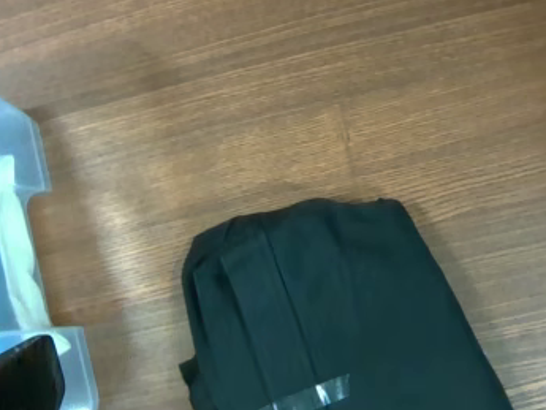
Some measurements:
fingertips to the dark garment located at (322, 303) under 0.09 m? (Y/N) N
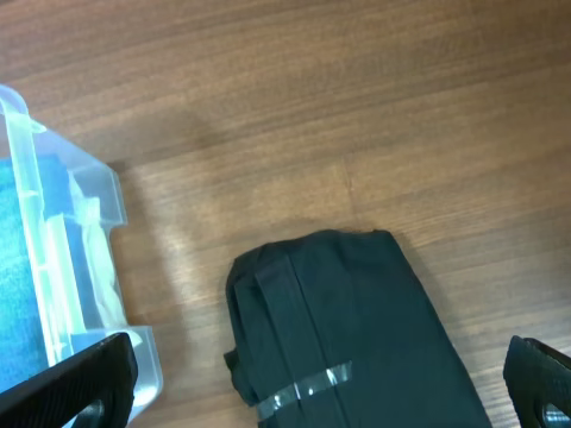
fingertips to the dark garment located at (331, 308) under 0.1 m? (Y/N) N
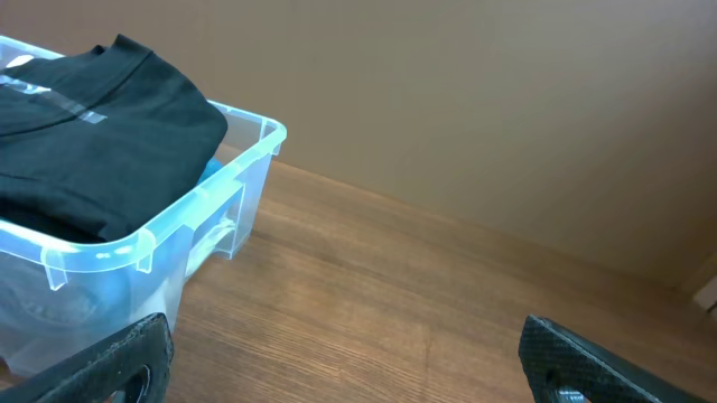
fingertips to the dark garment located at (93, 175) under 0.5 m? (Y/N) Y
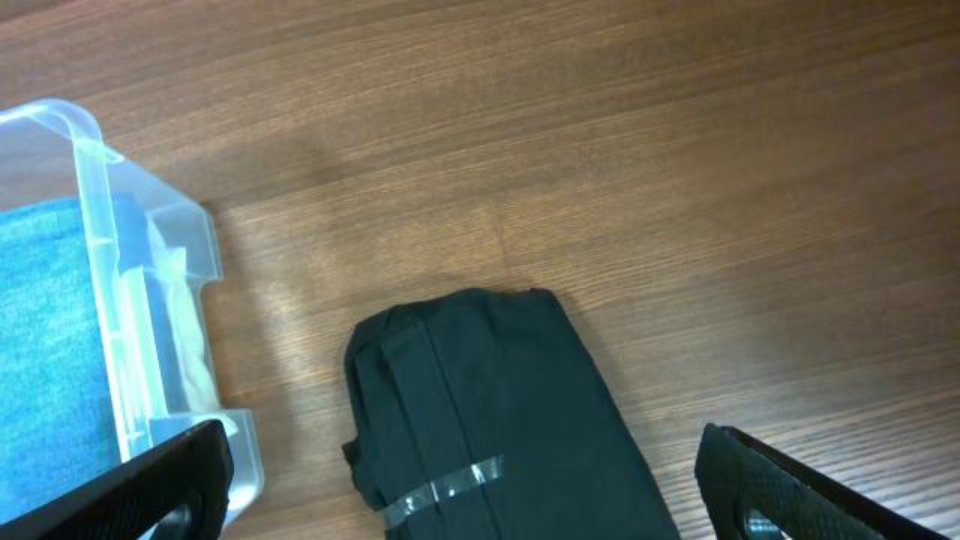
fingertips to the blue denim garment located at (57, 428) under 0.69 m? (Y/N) Y
